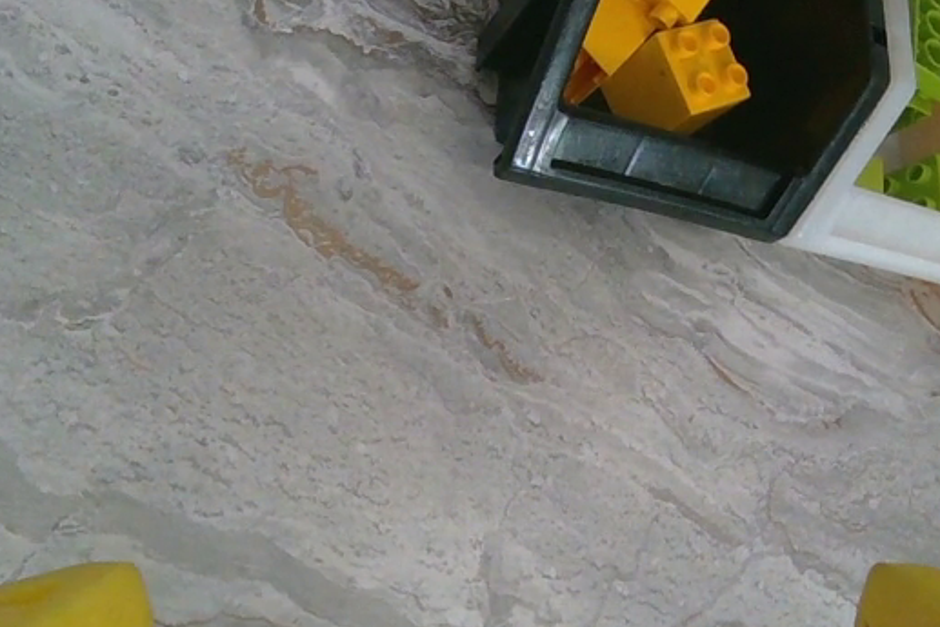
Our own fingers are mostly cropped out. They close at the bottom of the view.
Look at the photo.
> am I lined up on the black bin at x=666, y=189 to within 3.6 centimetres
No
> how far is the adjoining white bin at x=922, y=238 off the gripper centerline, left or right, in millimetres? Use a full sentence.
With respect to the gripper tips, the lateral displacement of the adjoining white bin at x=922, y=238 is 173 millimetres right.
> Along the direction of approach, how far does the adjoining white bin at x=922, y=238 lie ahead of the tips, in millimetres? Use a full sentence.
The approach-axis offset between the TCP and the adjoining white bin at x=922, y=238 is 213 millimetres.
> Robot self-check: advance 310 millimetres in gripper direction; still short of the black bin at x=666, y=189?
No
